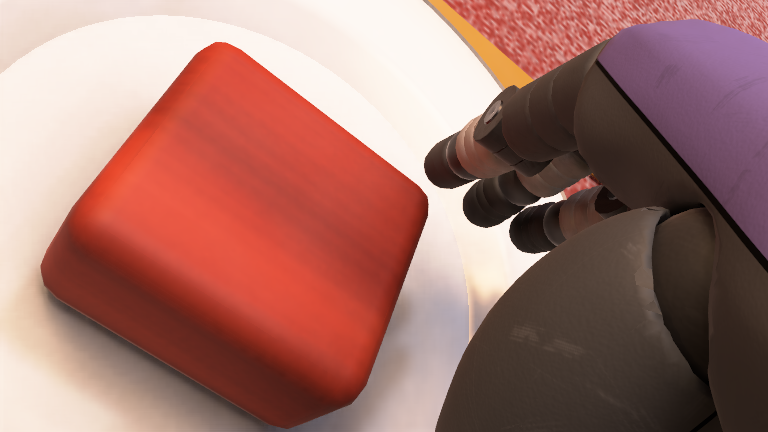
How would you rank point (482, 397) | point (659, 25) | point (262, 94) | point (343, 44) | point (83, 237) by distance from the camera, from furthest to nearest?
point (343, 44) → point (262, 94) → point (83, 237) → point (659, 25) → point (482, 397)

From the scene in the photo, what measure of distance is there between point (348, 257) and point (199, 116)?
47mm

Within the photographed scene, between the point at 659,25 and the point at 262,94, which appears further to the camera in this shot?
the point at 262,94

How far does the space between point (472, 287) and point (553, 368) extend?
163 mm

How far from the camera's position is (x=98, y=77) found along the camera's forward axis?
199 mm

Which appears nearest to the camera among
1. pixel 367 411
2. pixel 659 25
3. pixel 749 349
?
pixel 749 349

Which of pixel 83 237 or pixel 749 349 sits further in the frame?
pixel 83 237

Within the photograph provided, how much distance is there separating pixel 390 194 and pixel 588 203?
51 millimetres

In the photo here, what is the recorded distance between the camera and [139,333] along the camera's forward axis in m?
0.162

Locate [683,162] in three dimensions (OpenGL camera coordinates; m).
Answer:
(0.036, 0.006, -0.087)

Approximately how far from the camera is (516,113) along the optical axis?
15.4 cm

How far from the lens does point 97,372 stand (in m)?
0.167

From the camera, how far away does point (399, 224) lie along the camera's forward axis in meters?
0.185

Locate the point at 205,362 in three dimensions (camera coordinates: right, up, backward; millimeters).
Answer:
(-40, -33, -163)

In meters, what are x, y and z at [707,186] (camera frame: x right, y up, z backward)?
(0.036, 0.003, -0.081)

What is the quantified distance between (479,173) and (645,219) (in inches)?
3.87

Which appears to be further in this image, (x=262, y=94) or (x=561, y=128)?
(x=262, y=94)

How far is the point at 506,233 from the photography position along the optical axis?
254mm

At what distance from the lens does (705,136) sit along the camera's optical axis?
0.281 feet

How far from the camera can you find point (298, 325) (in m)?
0.156

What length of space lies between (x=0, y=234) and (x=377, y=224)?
0.291ft

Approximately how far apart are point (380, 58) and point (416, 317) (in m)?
0.093

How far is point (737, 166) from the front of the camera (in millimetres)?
78
